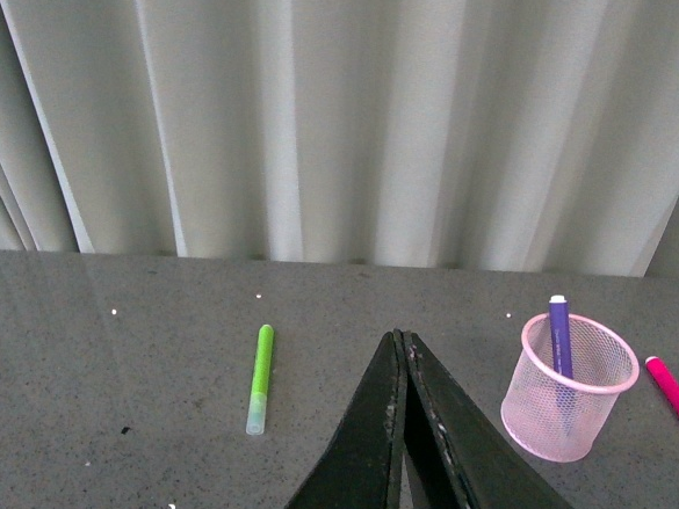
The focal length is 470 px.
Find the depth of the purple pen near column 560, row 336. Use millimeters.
about 387 mm

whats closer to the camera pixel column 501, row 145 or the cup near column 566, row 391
the cup near column 566, row 391

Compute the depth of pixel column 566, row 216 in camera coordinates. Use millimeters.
about 635 mm

